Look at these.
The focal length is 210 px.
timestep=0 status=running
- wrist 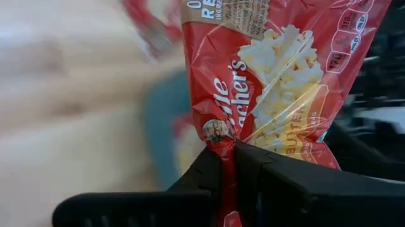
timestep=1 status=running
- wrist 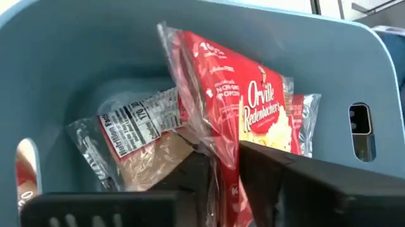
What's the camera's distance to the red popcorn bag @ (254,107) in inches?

4.5 inches.

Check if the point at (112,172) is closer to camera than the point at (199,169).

no

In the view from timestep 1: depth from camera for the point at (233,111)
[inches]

Maybe 3.8 inches.

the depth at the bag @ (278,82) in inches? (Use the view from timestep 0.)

The camera is 4.3 inches from the bag @ (278,82).

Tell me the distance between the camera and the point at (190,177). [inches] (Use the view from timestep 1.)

Depth: 2.6 inches.

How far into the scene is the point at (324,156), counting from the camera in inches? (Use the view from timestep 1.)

It's roughly 9.4 inches from the lens.

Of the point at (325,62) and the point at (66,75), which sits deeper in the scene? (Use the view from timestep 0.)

The point at (66,75), I'd say.

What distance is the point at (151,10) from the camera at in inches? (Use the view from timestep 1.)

That's 4.2 inches.

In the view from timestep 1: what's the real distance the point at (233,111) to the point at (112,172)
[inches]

The distance is about 4.1 inches.

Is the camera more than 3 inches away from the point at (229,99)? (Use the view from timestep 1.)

yes

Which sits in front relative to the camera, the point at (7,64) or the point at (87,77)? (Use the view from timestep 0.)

That would be the point at (7,64).

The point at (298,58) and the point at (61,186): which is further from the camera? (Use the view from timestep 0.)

The point at (61,186) is further away.

